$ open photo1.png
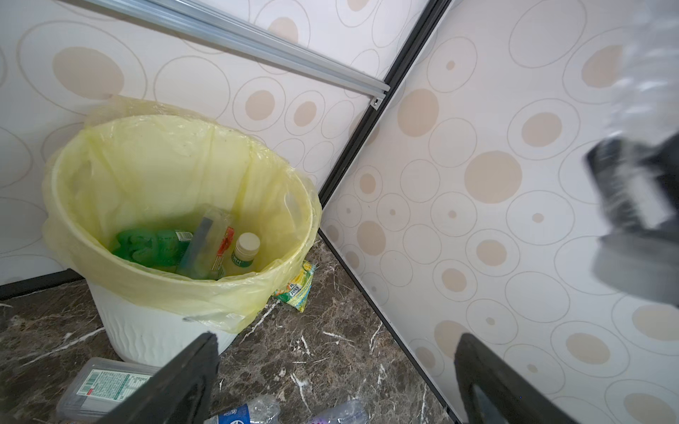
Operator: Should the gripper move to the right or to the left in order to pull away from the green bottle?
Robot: Right
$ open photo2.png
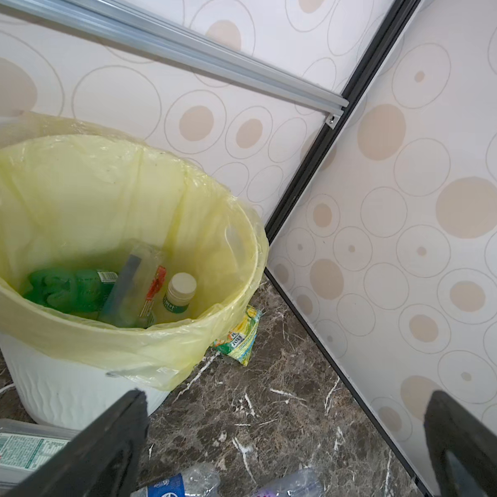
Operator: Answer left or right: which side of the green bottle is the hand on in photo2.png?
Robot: Right
